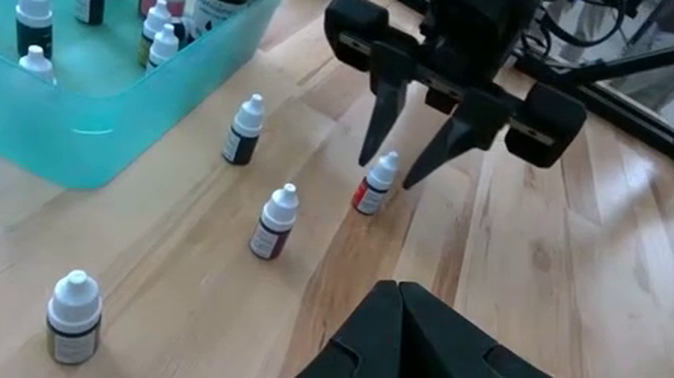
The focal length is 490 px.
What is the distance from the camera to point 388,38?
1.110 ft

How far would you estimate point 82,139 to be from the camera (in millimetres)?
241

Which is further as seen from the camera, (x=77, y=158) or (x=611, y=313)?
(x=611, y=313)

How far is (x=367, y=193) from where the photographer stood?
33.2 cm

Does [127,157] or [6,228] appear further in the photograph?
[127,157]

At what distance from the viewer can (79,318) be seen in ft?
0.621

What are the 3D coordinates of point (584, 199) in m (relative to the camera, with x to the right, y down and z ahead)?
(0.257, 0.011, 0.494)

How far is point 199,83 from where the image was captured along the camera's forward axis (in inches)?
13.44

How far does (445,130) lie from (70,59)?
26.0 cm

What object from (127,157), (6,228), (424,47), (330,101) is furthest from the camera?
(330,101)

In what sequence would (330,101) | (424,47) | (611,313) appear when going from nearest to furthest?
1. (424,47)
2. (611,313)
3. (330,101)

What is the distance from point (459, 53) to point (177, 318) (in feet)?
0.777

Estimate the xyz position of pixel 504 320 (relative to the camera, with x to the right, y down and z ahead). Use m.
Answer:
(0.112, 0.088, 0.316)

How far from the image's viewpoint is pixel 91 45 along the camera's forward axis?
368 mm

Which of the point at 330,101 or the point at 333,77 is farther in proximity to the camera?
the point at 333,77

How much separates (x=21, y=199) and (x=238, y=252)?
110 millimetres

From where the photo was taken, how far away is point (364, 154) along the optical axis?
34.5 cm

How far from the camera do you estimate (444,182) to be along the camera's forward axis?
413 millimetres

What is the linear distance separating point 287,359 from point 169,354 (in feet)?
0.181

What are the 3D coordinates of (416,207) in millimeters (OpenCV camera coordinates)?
(62, 14, 373)

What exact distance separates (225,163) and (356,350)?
0.273 m

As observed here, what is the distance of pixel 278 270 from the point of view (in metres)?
0.278

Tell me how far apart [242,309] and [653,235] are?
0.459 m
